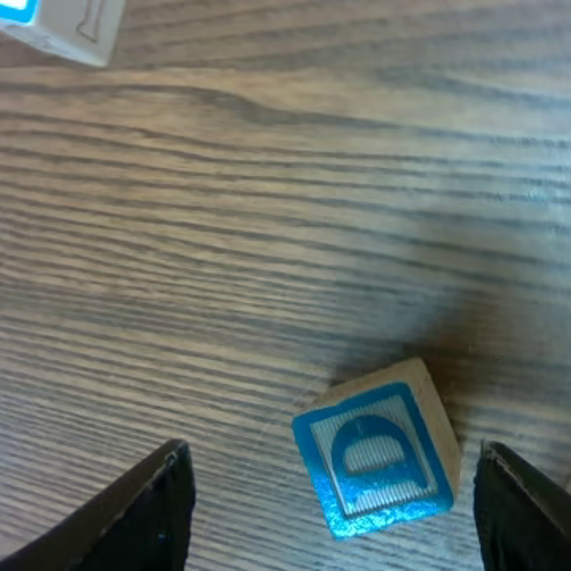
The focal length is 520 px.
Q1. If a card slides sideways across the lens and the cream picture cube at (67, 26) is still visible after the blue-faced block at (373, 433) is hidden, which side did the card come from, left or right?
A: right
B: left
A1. A

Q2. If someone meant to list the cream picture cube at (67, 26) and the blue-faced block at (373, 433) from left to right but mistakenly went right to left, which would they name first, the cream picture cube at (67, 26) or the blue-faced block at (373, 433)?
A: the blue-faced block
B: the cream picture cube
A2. A

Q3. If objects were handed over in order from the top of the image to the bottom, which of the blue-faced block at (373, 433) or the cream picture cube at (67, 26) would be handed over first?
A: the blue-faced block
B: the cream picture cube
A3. B

